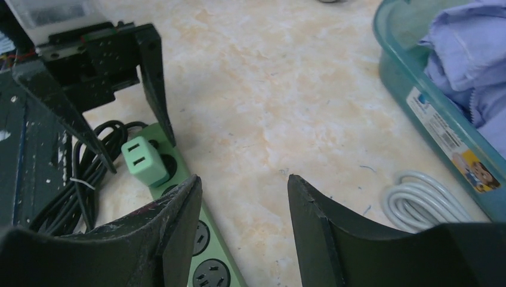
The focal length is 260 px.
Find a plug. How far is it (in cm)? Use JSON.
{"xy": [142, 159], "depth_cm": 25.8}
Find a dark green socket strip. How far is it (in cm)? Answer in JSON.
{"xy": [216, 251], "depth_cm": 25.5}
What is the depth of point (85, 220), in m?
0.294
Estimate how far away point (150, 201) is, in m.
0.317
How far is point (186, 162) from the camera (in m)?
0.335
